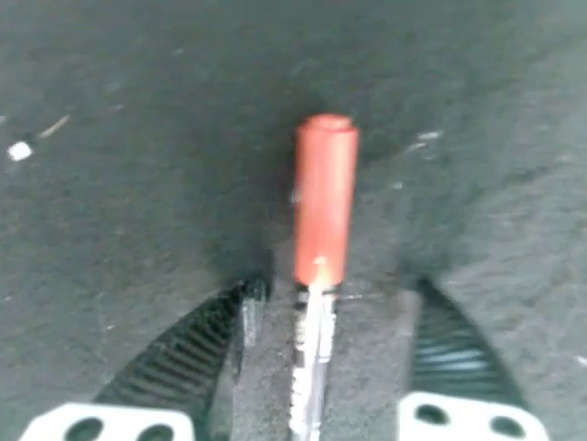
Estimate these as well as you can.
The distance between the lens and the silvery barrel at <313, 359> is 115 mm.
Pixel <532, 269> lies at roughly 121 mm from the camera.
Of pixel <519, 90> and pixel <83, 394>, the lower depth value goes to pixel <519, 90>.
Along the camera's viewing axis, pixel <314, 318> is 110 mm out.
